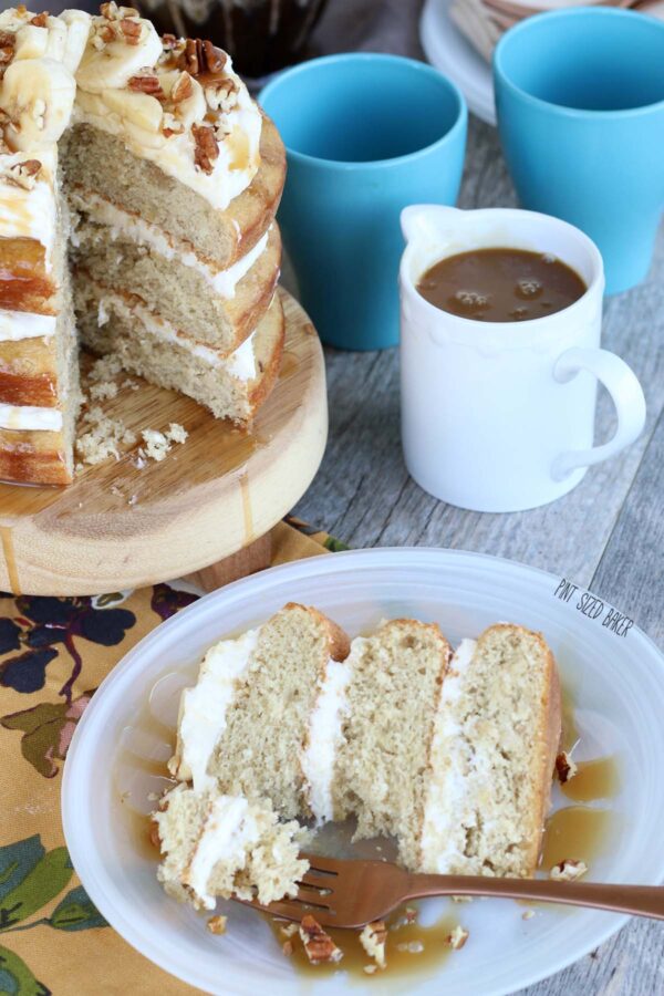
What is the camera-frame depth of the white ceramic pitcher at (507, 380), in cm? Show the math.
Edge pixels: (521, 210), (521, 512)
True size across the view ≈ 10.8 cm
Apparent size = 512 - 210 = 302 px
Focal length ≈ 2290 px
Distance = focal length · true size / apparent size = 2290 · 10.8 / 302 = 81.9 cm
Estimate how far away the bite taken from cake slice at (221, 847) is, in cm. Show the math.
Edge pixels: (158, 865), (308, 865)
True size across the view ≈ 4.5 cm
Apparent size = 308 - 158 = 150 px
Distance = focal length · true size / apparent size = 2290 · 4.5 / 150 = 68.7 cm
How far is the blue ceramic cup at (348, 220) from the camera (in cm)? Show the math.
Edge pixels: (363, 54), (363, 351)
True size across the view ≈ 11.7 cm
Apparent size = 351 - 54 = 297 px
Distance = focal length · true size / apparent size = 2290 · 11.7 / 297 = 90.2 cm
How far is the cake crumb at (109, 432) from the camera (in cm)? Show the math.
Edge pixels: (75, 440), (136, 440)
True size across the view ≈ 2.2 cm
Apparent size = 136 - 75 = 61 px
Distance = focal length · true size / apparent size = 2290 · 2.2 / 61 = 82.6 cm
